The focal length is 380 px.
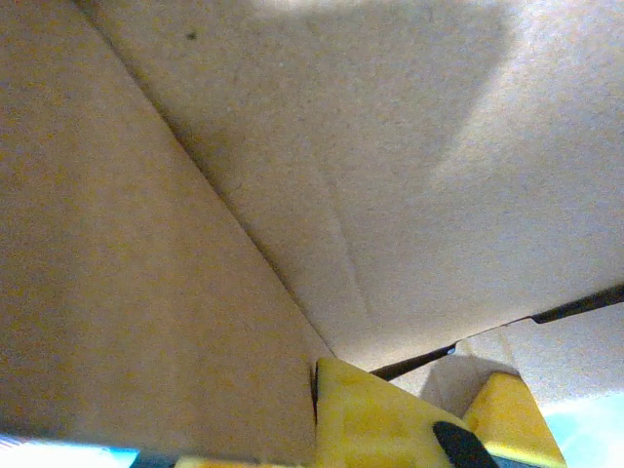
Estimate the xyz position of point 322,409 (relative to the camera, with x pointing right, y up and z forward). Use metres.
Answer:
(0.003, -0.031, 0.068)

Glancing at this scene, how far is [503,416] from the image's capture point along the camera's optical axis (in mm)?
158

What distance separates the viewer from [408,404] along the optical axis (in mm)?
69

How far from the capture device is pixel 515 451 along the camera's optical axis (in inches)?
5.81

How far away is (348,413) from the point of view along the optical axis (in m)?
0.069

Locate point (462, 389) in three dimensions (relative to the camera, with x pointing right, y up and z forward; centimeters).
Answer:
(7.3, -7.3, 17.9)

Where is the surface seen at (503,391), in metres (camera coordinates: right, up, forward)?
(0.087, -0.069, 0.169)

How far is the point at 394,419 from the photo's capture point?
67mm

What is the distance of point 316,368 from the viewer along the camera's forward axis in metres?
0.086

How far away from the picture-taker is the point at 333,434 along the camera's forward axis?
61mm

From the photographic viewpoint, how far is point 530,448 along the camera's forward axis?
150 mm

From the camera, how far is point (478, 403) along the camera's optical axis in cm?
17.4
